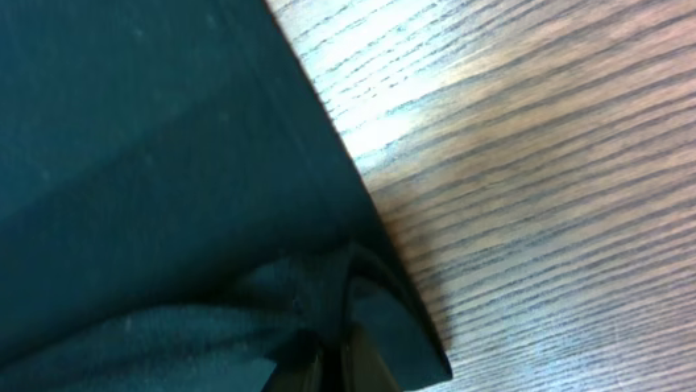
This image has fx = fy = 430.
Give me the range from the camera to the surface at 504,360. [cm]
18.4 cm
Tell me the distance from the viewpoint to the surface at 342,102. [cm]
17.1 cm
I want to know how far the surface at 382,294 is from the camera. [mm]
183 mm
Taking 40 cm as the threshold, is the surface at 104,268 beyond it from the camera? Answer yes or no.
No
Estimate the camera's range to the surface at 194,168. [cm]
19.0 cm
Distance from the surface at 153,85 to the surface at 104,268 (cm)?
9.9 cm
